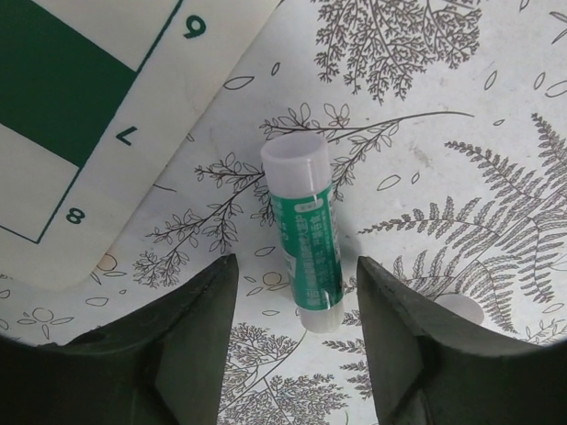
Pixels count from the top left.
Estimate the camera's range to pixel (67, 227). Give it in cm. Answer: The depth is 13.9 centimeters.
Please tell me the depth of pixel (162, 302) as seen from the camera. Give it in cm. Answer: Estimated at 9.8 centimeters.
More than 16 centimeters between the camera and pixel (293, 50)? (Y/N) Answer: N
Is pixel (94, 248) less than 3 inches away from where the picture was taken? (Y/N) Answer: N
